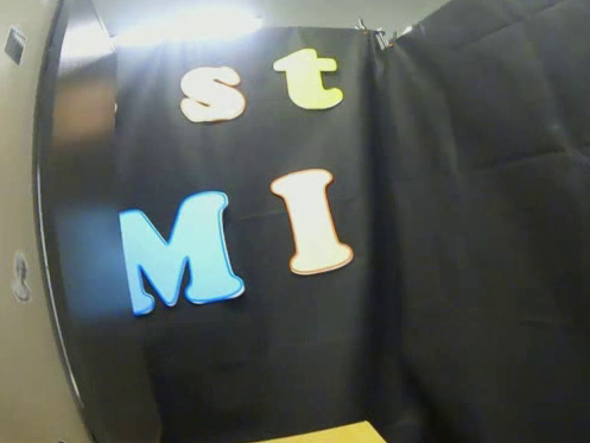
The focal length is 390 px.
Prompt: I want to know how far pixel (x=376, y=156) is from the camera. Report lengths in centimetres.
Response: Depth: 107.6 cm.

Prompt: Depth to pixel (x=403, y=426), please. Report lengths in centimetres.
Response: About 86.7 cm from the camera.

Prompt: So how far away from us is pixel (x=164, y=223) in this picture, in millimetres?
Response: It's 901 mm away.

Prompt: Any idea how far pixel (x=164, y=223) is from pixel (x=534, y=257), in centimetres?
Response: About 84.4 cm apart.

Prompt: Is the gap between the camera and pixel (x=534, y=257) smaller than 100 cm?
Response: Yes.

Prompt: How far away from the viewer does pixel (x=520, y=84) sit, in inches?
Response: That's 26.8 in.

